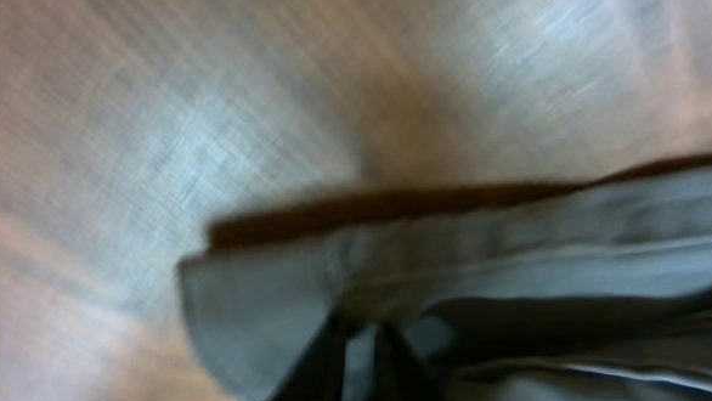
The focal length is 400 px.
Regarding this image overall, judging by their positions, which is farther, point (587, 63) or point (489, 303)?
point (489, 303)

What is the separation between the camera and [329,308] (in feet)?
0.372

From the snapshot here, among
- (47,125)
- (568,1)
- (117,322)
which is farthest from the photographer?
(117,322)

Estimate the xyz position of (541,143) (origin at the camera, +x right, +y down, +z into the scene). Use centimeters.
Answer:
(4.2, -1.3, 8.9)

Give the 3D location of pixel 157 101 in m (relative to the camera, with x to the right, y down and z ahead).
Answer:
(-0.046, -0.023, 0.091)

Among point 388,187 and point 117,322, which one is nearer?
point 388,187

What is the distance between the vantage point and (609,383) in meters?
0.111

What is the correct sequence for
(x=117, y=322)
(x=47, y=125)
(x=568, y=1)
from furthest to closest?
(x=117, y=322), (x=47, y=125), (x=568, y=1)

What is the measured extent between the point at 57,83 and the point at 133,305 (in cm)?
7.2

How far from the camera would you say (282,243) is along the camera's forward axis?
0.358 feet

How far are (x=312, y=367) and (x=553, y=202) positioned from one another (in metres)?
0.068

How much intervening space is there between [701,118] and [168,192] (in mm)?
126

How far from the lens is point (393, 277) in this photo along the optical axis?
0.107 meters

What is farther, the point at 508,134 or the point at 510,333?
the point at 510,333

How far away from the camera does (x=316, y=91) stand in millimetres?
87

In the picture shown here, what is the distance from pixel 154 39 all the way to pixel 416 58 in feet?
0.181

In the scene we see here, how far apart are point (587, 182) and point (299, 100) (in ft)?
0.231

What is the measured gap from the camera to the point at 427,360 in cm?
11.8

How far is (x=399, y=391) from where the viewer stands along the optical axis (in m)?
0.060

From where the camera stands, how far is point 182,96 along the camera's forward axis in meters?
0.090

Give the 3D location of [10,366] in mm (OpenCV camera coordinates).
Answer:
(-133, 64, 153)

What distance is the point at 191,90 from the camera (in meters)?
0.089

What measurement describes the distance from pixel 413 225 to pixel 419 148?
0.069 ft
